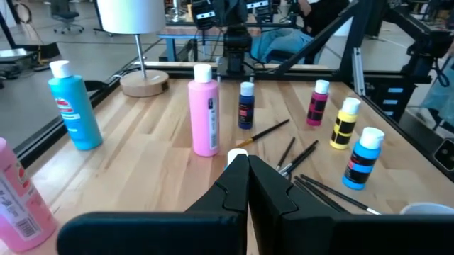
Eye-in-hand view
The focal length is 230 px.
Poking the pink bottle at (203,88) so it drifts away from the white cap at (372,135): right or left side, as the camera sees it?
right
Which side of the pink bottle at (203,88) would I tap, left or right as seen in the image, to move it farther from the white cap at (372,135)?
right
Sweeping your gaze down the frame from its upper edge, which would you notice first, the pink bottle at (203,88) or the white cap at (372,135)?
the pink bottle
